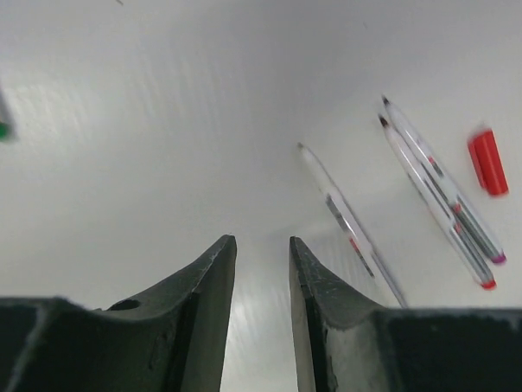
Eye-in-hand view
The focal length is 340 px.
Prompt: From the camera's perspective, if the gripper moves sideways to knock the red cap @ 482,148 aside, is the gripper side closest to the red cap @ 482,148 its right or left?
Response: right

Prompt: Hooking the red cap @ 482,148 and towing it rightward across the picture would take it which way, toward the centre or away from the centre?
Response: away from the centre

